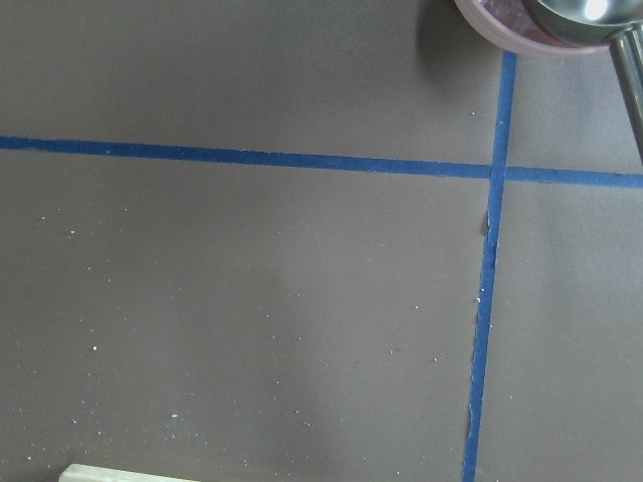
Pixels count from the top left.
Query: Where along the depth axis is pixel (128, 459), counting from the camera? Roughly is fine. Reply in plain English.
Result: 14 inches from the camera.
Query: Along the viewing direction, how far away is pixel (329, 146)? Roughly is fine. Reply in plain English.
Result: It's 13 inches away.
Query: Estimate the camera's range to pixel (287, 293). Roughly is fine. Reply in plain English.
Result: Depth: 14 inches.
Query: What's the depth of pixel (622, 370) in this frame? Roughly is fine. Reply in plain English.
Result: Pixel (622, 370) sits about 14 inches away.
